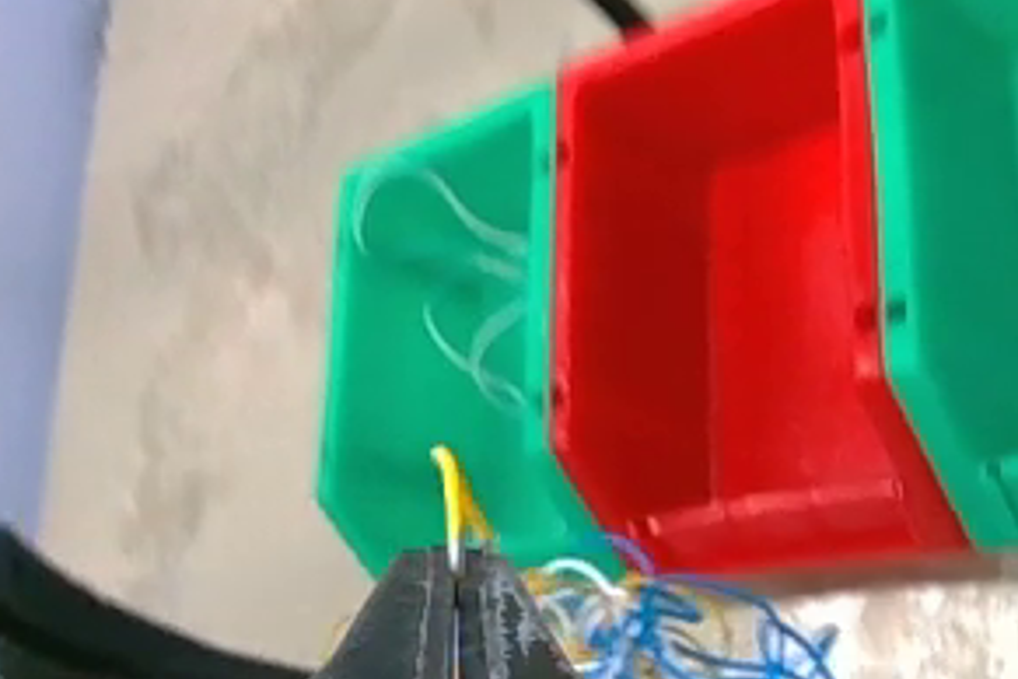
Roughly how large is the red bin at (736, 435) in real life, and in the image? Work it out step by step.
Real span ≈ 18.1 cm
Edges: (672, 23), (774, 570)
Apparent span = sqrt((774 - 672)^2 + (570 - 23)^2) = 556 px
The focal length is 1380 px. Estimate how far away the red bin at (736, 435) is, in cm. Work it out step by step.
Depth = focal length * real span / apparent span = 1380 * 18.1 / 556 = 44.9 cm
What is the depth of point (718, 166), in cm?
51.9
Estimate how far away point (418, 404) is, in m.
0.565
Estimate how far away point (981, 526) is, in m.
0.381
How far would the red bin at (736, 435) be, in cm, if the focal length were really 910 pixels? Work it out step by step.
Depth = focal length * real span / apparent span = 910 * 18.1 / 556 = 29.6 cm
